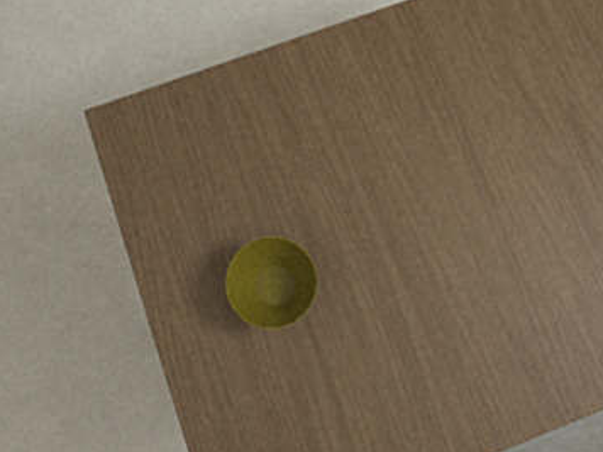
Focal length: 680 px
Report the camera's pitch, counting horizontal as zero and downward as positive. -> approx. 81°
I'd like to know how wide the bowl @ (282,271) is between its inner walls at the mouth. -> approx. 13.2 cm
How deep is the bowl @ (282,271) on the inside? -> approx. 6.5 cm
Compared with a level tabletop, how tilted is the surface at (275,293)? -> approx. 1°
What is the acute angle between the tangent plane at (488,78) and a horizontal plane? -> approx. 0°
